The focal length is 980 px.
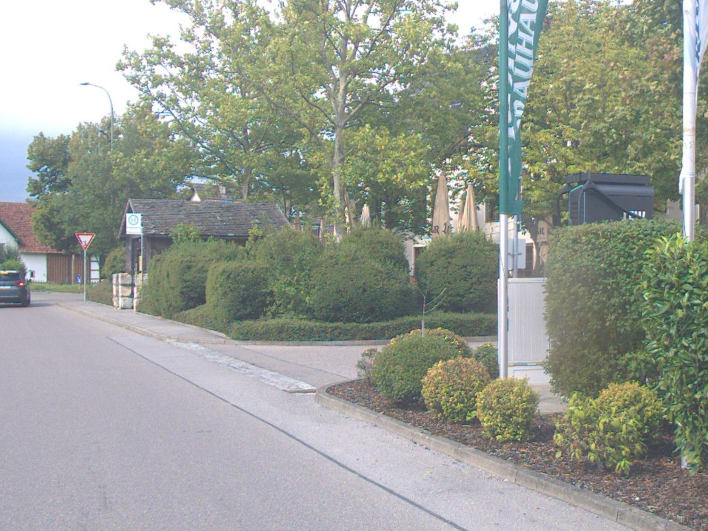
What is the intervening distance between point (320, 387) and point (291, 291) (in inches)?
300

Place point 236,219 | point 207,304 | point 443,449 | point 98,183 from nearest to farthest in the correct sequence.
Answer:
point 443,449
point 207,304
point 236,219
point 98,183

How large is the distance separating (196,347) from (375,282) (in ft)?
13.2

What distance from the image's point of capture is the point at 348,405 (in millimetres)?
10947

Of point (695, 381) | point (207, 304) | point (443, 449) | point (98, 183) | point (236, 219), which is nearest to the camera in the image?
point (695, 381)

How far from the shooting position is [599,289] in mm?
8417

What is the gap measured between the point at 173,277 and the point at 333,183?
22.3 feet

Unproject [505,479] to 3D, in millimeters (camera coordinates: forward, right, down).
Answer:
(7271, 1138, 1537)

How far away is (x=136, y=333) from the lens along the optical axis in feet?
86.1

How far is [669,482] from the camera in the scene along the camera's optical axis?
6401mm

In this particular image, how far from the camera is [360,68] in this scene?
2920cm

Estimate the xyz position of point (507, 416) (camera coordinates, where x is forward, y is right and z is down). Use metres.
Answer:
(8.13, 1.28, 1.21)

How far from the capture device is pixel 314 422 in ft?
34.3

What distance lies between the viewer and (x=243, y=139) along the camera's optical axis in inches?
1696

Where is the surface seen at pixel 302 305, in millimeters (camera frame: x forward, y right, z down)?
(21438, -1106, 835)

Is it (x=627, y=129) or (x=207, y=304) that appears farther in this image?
(x=207, y=304)

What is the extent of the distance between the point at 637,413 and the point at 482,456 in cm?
129

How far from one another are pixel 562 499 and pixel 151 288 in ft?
82.4

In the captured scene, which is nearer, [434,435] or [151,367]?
[434,435]

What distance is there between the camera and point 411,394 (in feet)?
34.0

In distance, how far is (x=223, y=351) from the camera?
19.9 metres

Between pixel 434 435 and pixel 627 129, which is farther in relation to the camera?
pixel 627 129

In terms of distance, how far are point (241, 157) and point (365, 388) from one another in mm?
30416
